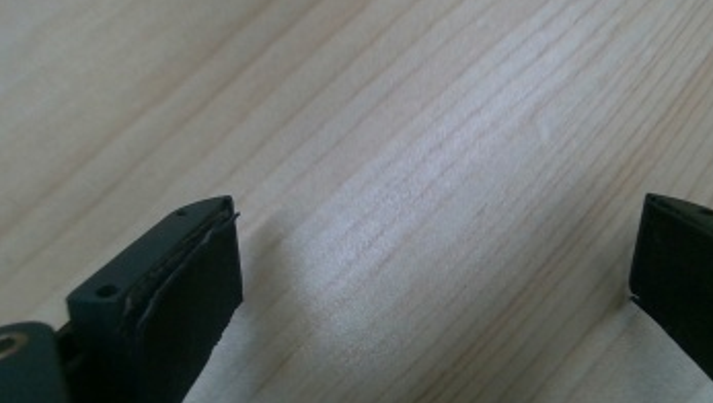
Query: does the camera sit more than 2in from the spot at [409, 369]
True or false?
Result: true
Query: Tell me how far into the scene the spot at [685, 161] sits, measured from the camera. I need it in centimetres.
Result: Somewhere near 10.2cm.
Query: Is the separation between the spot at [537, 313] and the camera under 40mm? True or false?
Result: false
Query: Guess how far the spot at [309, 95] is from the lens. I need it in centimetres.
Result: Maybe 11.8cm.
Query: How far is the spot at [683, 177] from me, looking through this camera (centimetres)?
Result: Looks like 10.2cm.
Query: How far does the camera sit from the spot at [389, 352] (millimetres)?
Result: The camera is 101mm from the spot at [389, 352].
